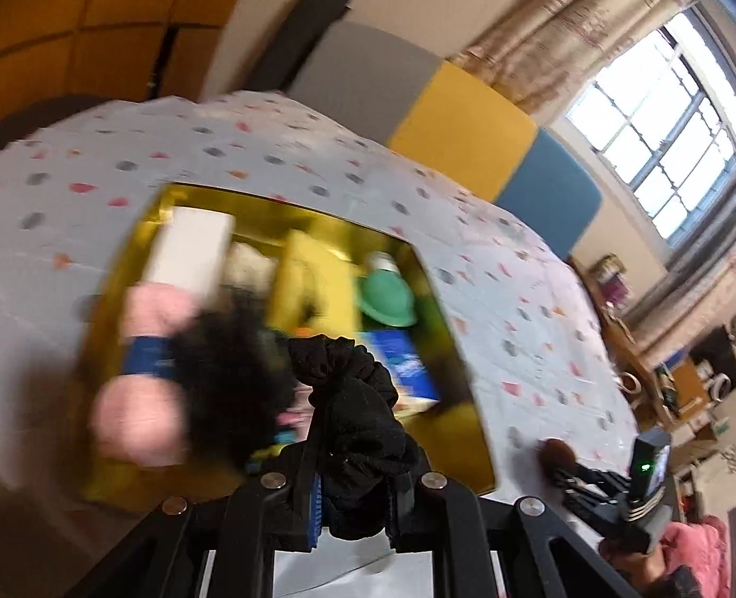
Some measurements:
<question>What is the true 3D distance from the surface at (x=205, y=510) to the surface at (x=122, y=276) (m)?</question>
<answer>0.196 meters</answer>
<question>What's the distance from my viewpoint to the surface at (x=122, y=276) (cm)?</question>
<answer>18.4 centimeters</answer>
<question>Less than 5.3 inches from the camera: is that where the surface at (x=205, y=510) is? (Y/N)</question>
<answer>Y</answer>
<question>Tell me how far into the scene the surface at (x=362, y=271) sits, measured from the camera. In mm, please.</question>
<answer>364 millimeters</answer>
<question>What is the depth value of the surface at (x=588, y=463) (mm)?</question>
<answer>375 millimeters</answer>
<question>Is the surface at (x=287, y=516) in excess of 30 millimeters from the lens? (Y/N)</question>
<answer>Y</answer>
